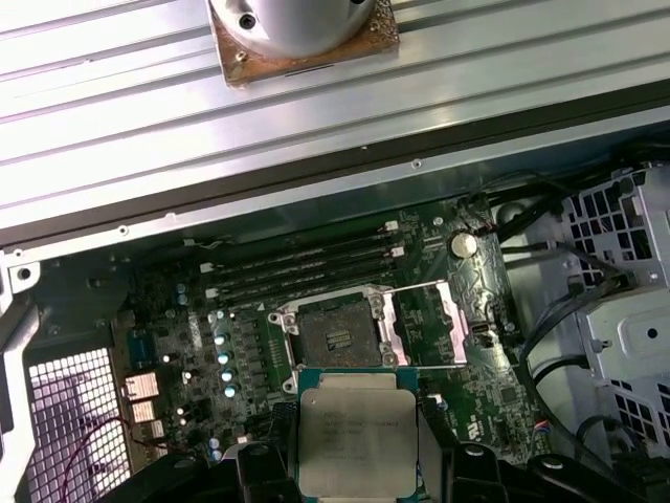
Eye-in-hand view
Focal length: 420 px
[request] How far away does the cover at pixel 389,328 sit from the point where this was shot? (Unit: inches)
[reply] Approximately 12.6 in.
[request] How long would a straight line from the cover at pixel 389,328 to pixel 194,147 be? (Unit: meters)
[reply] I get 0.226 m.
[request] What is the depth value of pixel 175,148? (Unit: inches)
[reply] I'd estimate 14.1 in.
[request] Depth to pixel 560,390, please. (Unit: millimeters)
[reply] Roughly 336 mm from the viewpoint.
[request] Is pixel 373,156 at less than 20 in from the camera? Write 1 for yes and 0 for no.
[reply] 1
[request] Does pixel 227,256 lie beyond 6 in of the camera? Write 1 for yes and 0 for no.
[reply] 1
